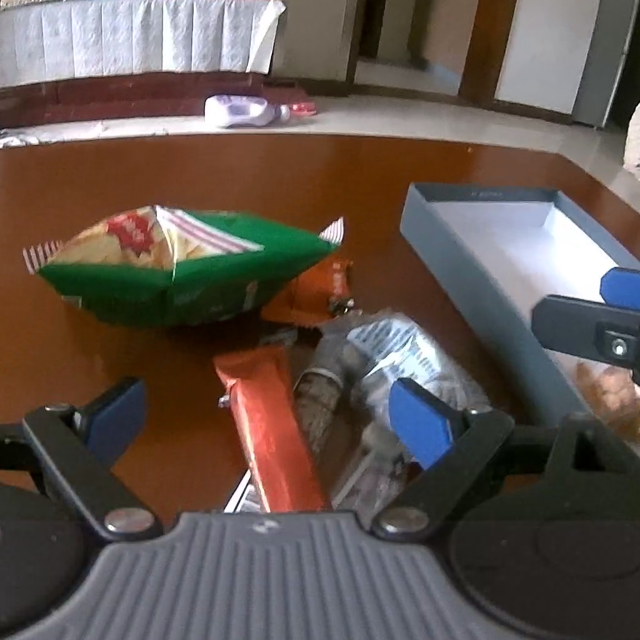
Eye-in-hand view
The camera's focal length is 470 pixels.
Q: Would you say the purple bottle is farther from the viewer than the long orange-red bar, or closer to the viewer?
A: farther
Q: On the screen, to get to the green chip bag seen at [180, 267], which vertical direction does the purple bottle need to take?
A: down
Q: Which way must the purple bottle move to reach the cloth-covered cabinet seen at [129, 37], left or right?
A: left
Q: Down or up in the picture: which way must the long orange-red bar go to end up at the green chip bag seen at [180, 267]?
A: up
